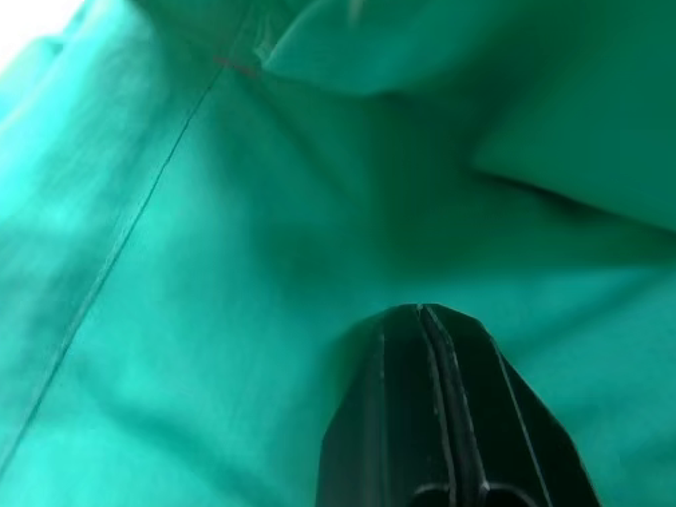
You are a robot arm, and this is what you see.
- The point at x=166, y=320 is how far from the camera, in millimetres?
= 93
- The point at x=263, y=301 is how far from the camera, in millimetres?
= 96
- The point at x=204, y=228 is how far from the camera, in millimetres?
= 101
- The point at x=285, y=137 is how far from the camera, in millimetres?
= 107
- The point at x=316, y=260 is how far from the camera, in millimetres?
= 100
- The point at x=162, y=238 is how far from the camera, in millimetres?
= 100
